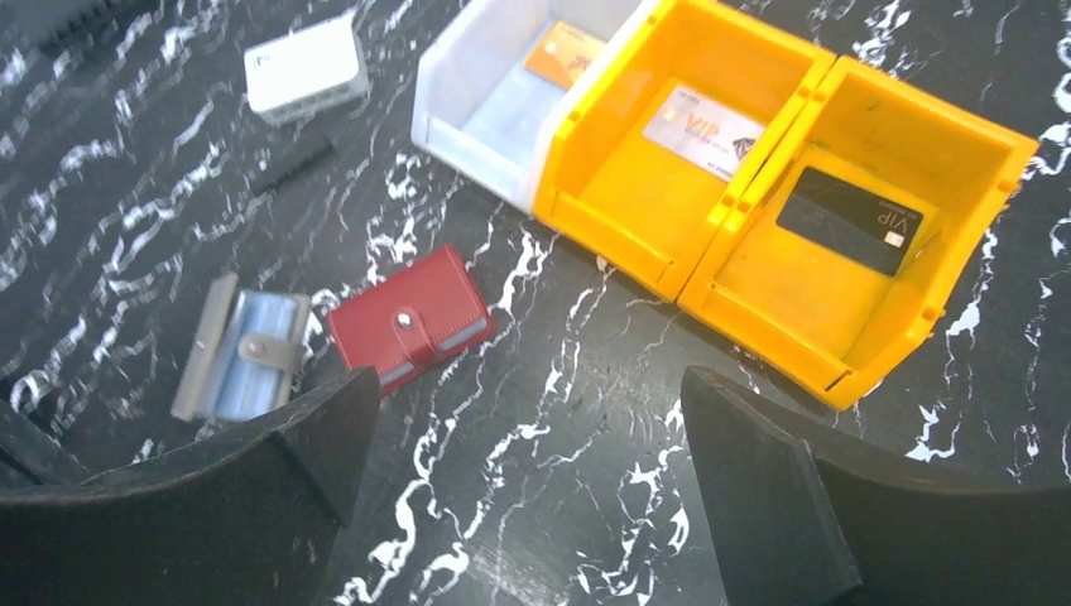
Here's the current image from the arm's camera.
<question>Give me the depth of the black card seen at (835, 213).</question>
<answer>387 millimetres</answer>
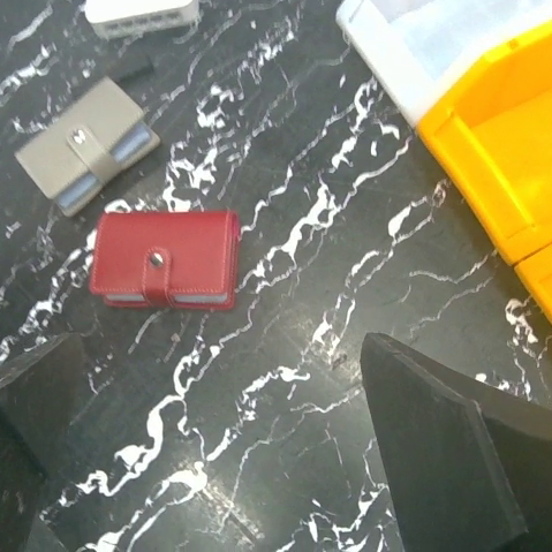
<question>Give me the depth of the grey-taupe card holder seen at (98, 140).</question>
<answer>402 millimetres</answer>
